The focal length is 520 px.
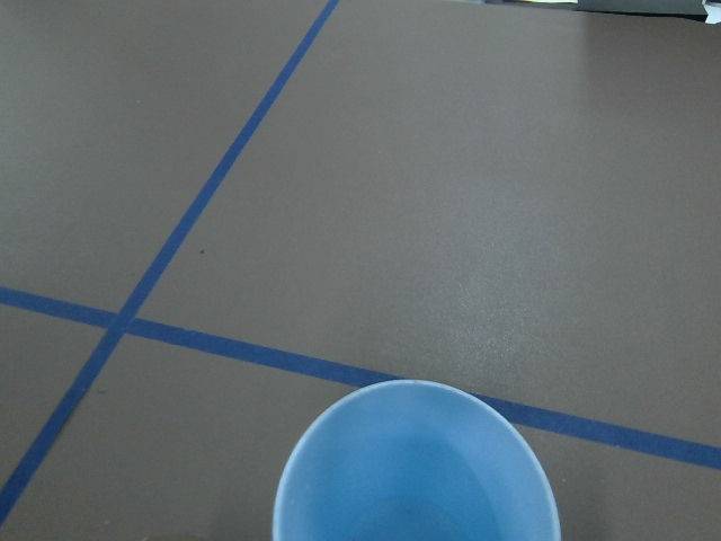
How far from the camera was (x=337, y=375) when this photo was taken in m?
0.25

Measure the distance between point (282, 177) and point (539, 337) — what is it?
0.19 meters

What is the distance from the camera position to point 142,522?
21.6 cm

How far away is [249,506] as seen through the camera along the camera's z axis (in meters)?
0.22

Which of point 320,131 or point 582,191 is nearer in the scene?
point 582,191

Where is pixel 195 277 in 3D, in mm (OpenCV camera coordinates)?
(-94, 5, 295)

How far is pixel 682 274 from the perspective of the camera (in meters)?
0.28

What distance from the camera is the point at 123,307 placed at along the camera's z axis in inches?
11.20

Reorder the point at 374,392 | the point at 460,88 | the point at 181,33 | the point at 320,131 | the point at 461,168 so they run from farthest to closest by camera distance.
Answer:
1. the point at 181,33
2. the point at 460,88
3. the point at 320,131
4. the point at 461,168
5. the point at 374,392

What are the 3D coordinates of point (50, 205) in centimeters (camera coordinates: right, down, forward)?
(-20.1, -4.1, 33.6)

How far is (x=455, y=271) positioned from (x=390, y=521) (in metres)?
0.14

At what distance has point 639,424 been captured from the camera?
0.23 meters

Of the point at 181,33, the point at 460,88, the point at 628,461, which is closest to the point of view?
the point at 628,461

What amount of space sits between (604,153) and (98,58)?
1.368 ft

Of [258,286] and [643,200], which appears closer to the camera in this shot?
[258,286]

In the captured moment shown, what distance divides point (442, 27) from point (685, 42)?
0.20 metres

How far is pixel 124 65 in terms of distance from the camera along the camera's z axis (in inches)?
17.31

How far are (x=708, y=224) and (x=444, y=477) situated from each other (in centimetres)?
23.3

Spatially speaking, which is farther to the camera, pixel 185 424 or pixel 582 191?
pixel 582 191

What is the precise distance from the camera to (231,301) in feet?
0.93

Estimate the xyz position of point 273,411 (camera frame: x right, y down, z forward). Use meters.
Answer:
(-0.041, 0.067, 0.244)

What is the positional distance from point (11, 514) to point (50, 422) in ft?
0.13

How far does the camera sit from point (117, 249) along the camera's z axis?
31.0 cm
